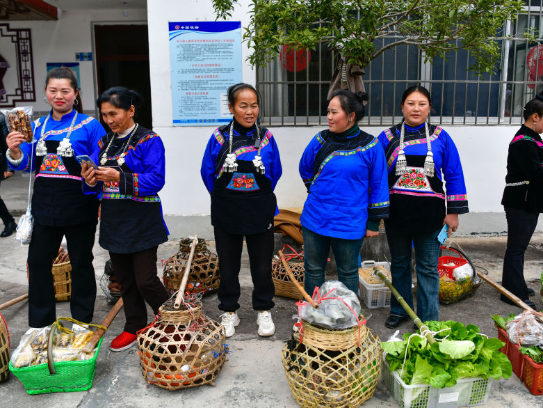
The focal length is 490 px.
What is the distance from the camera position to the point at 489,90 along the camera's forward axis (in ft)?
18.9

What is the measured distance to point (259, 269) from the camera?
338cm

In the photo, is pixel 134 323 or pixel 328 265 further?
pixel 328 265

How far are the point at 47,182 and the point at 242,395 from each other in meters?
1.73

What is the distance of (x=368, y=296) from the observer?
383 cm

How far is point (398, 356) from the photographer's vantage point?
2633 millimetres

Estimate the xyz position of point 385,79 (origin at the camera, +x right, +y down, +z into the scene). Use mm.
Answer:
(1344, -1461, 5711)

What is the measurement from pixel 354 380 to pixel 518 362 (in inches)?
42.7

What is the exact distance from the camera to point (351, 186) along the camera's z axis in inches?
120

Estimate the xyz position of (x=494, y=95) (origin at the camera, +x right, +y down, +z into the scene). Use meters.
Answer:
(2.73, -1.33, 5.90)

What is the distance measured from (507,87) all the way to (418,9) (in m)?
2.67

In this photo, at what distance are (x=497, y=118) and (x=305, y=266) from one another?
393 centimetres

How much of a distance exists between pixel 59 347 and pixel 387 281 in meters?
2.07

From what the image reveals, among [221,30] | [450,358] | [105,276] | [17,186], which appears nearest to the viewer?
[450,358]

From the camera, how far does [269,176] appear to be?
10.8 ft

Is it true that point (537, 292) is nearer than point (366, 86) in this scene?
Yes

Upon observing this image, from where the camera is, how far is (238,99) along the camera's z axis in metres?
3.09

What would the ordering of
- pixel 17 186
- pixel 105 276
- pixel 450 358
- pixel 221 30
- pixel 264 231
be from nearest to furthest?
pixel 450 358, pixel 264 231, pixel 105 276, pixel 221 30, pixel 17 186

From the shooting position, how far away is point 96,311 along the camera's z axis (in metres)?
3.91

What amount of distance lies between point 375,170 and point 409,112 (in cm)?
45

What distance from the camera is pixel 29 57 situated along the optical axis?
8713mm

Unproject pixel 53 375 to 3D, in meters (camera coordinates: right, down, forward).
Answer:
(-1.18, 0.93, 2.71)

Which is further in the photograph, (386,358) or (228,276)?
(228,276)
